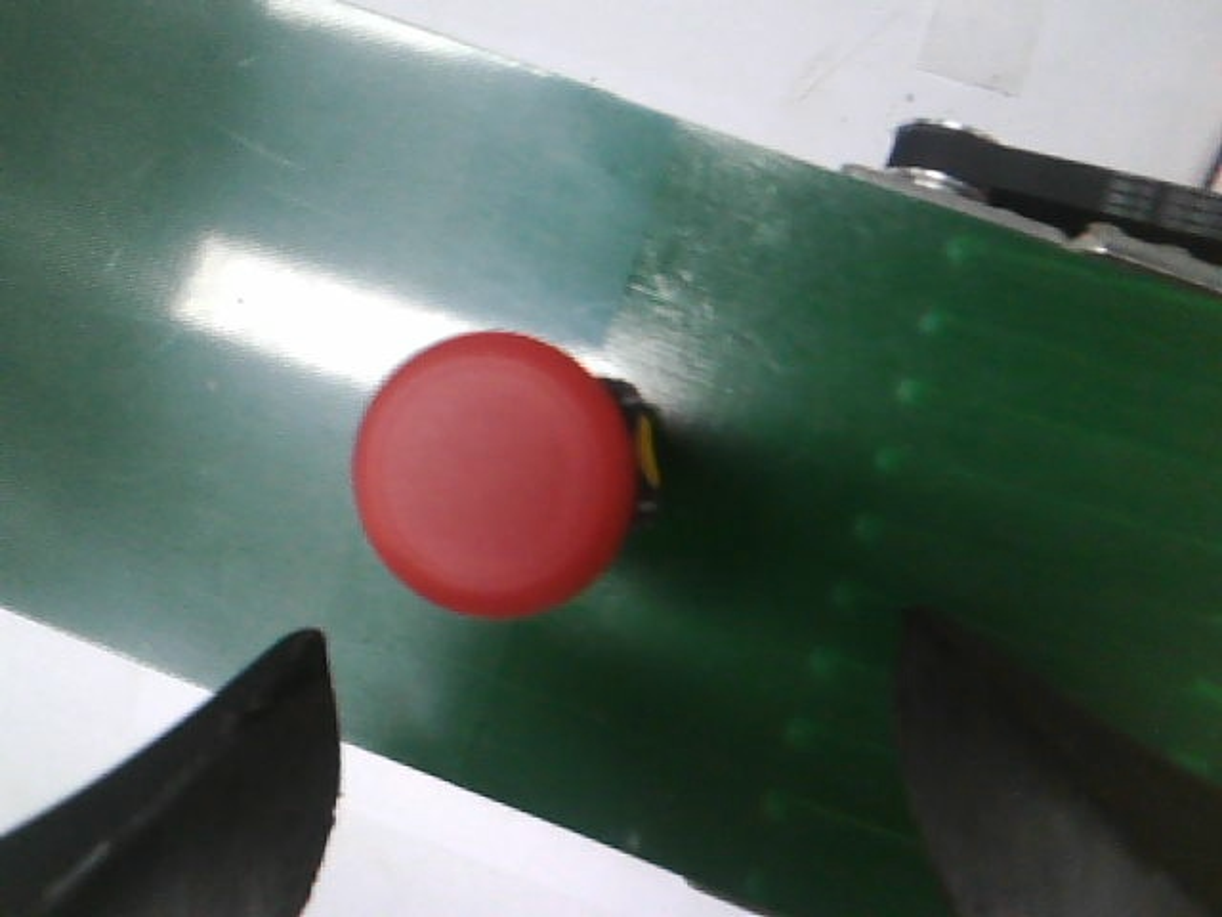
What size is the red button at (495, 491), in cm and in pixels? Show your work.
Actual size ≈ 3.4 cm
Edge pixels: (495, 333), (495, 616)
Size in pixels = 616 - 333 = 283 px
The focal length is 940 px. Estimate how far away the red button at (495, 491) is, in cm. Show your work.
Distance from the camera = focal length · actual size / size in pixels = 940 · 3.4 / 283 = 11.3 cm
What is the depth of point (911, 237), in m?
0.20
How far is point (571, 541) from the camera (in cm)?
11.1
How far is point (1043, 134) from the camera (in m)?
0.26
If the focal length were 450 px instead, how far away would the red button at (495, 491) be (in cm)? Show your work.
Distance from the camera = focal length · actual size / size in pixels = 450 · 3.4 / 283 = 5.4 cm
